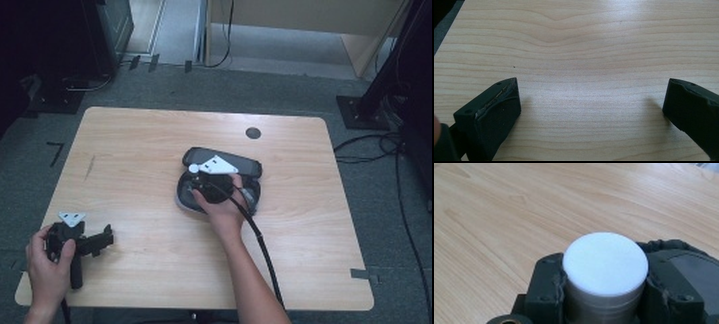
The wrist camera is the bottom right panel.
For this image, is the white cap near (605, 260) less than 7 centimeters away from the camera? nope
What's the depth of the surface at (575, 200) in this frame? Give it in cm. around 30.0 centimeters
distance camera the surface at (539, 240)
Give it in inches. around 10.0 inches
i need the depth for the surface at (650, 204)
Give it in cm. around 29.7 centimeters
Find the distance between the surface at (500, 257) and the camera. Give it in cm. around 23.7 centimeters
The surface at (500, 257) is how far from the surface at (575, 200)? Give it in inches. around 4.0 inches
